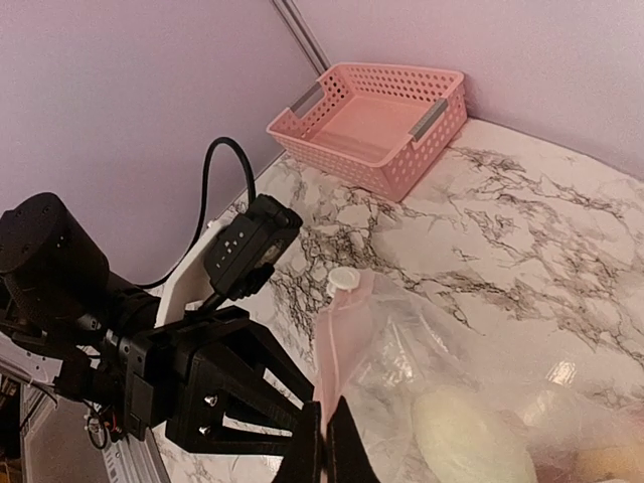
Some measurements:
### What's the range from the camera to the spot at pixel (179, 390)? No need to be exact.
around 16 centimeters

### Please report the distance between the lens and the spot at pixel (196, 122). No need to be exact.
around 64 centimeters

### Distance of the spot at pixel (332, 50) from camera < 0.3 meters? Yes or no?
no

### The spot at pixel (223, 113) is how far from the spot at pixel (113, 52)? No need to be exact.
around 26 centimeters

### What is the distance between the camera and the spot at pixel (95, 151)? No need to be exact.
around 54 centimeters

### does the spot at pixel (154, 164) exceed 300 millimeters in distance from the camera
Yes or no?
yes

